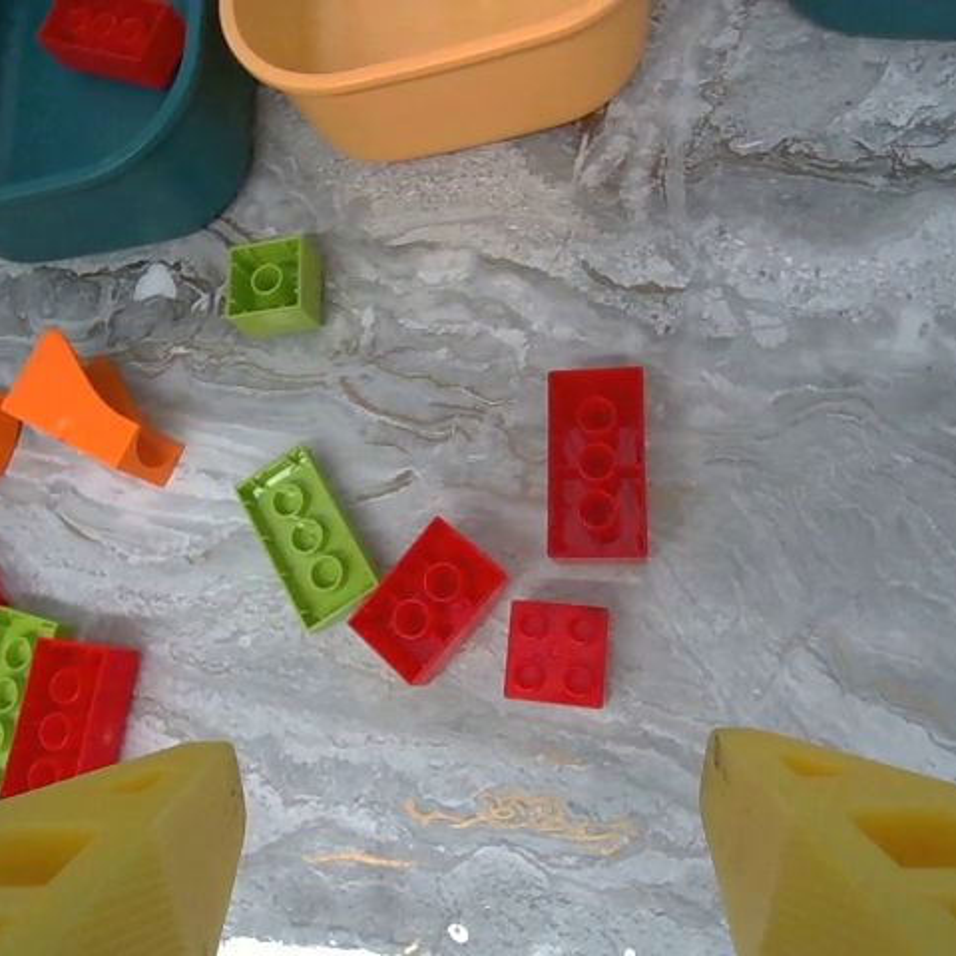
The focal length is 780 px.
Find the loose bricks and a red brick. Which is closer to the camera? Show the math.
Loose bricks: at (596, 461), depth ~ 25.5 cm
Red brick: at (114, 34), depth ~ 35.4 cm
Compare the depths: 25.5 < 35.4
Closer to the camera: loose bricks
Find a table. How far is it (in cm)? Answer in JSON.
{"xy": [859, 399], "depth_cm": 26.1}
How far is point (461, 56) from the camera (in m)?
0.253
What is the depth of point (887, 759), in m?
0.234
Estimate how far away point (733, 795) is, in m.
0.084
